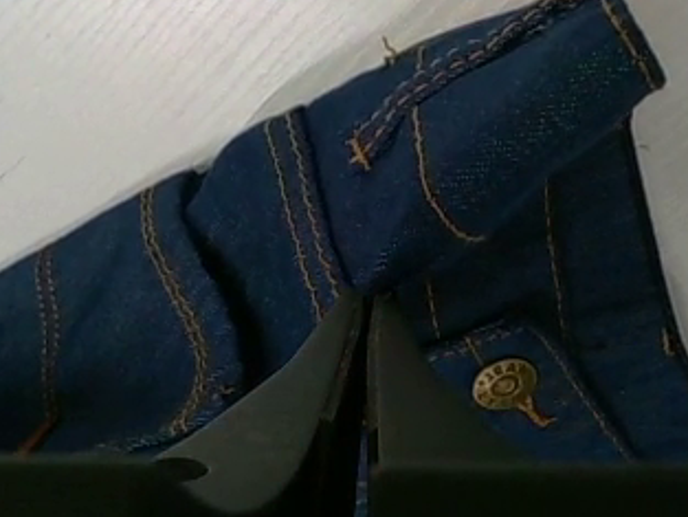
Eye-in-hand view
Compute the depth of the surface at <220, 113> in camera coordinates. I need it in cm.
25.1 centimetres
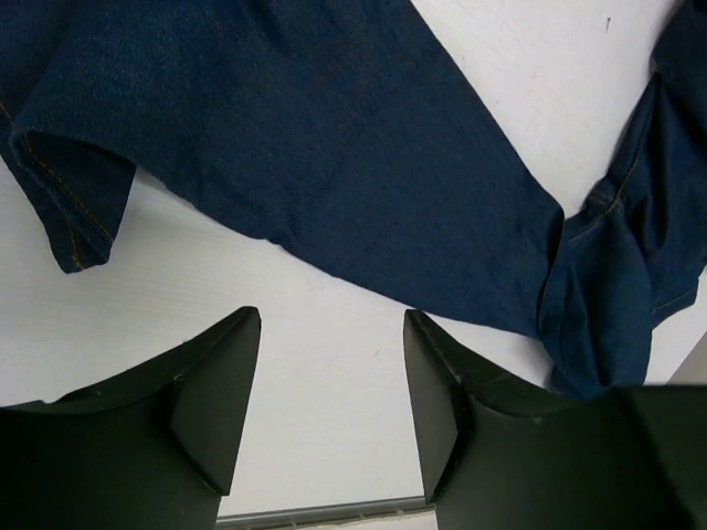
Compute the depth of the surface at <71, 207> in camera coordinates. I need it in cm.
21.2 centimetres
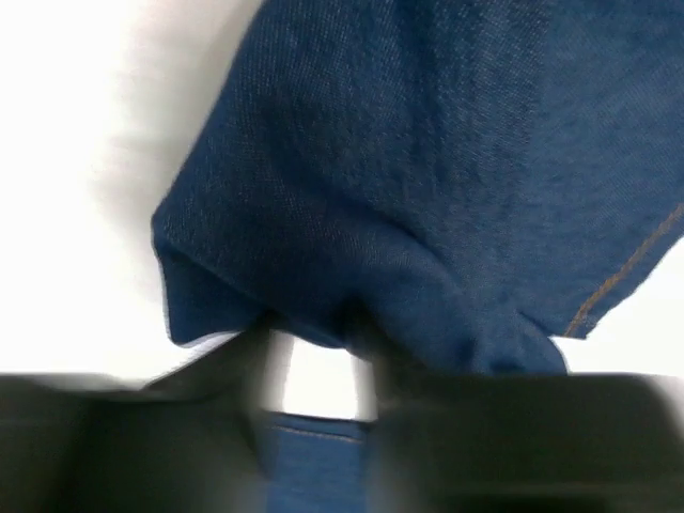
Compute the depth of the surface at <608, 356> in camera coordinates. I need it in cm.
20.8 centimetres
